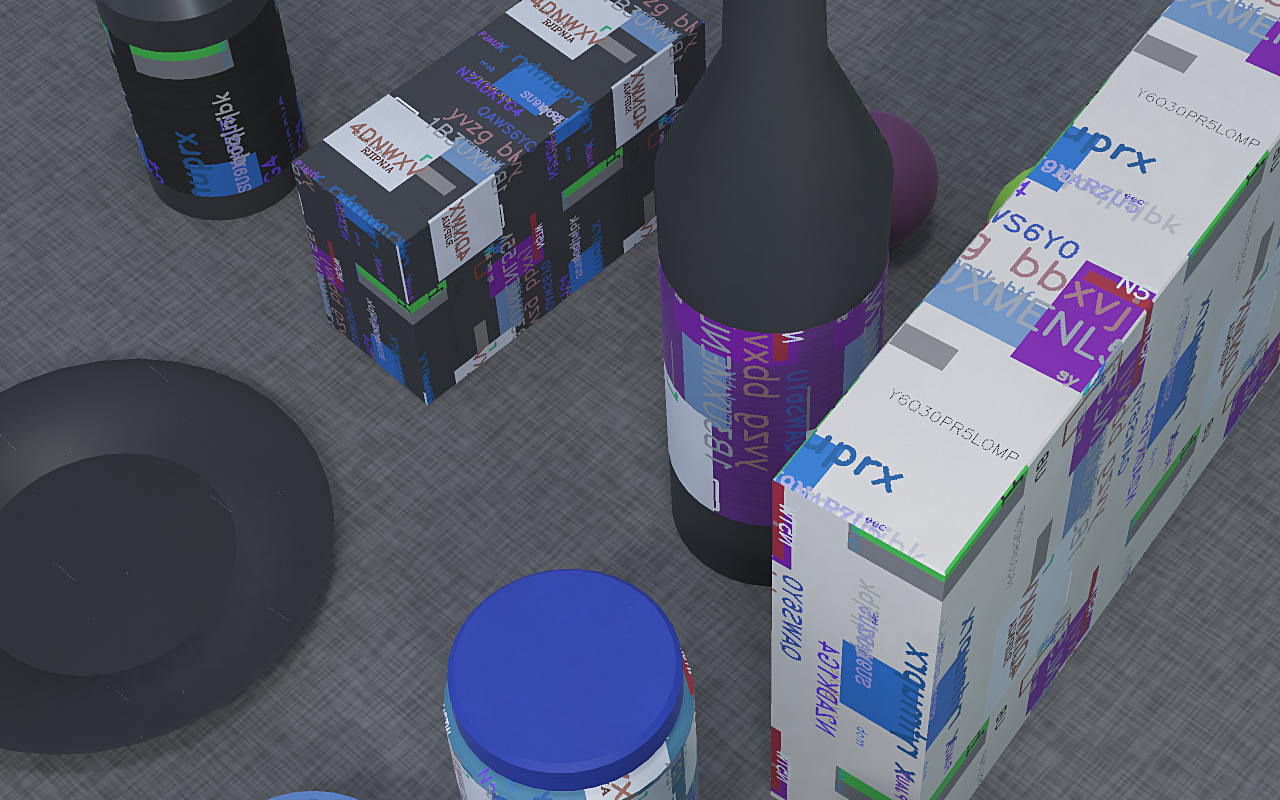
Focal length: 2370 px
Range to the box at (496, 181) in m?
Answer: 0.879 meters, roughly.
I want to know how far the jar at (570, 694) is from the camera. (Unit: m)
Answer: Its depth is about 0.691 meters.
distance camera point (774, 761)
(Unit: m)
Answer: Somewhere near 0.803 meters.
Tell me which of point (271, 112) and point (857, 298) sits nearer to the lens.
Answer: It's point (857, 298).
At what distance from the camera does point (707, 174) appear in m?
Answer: Roughly 0.723 meters.
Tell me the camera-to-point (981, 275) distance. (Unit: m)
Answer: It's roughly 0.713 meters from the lens.
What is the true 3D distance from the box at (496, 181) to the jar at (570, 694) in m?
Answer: I get 0.253 meters.
